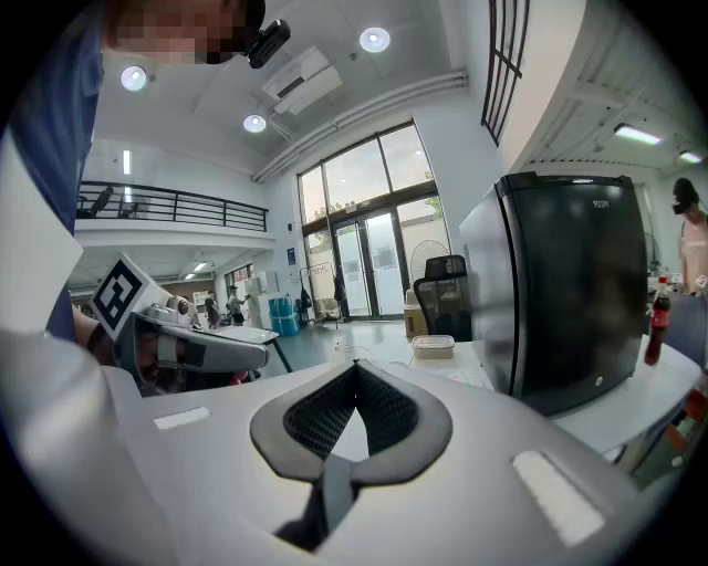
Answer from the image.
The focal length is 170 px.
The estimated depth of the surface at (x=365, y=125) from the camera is 302.7 centimetres.
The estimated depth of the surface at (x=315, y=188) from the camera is 412.3 centimetres.
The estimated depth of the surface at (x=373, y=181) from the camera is 343.3 centimetres.
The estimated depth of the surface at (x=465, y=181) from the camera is 234.7 centimetres.
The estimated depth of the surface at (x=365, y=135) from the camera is 330.9 centimetres.
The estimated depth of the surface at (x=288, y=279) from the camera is 428.0 centimetres.
